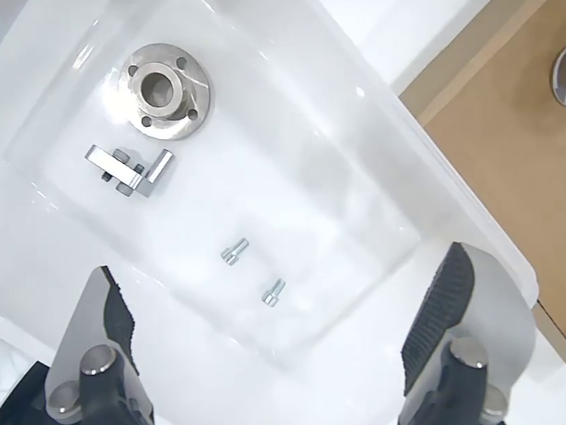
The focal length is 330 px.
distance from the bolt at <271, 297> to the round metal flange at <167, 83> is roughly 17.4 centimetres
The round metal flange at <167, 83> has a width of 5.0 centimetres.
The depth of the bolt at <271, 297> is 26.9 centimetres.
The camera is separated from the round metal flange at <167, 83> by 21.2 centimetres.
